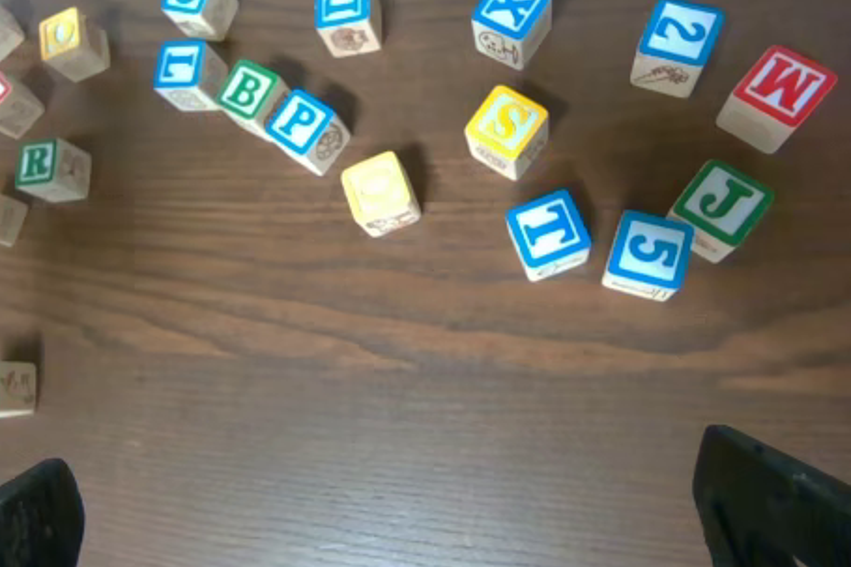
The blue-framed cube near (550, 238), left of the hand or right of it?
Right.
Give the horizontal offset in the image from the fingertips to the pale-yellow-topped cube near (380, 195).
5 mm to the right.
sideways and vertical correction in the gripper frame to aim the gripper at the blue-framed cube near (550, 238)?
81 mm to the right, then 28 mm down.
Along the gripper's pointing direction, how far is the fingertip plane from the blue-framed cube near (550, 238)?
Around 184 mm.
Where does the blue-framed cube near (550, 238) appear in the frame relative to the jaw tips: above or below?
Above.
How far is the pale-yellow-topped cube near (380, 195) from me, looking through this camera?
Around 302 mm.
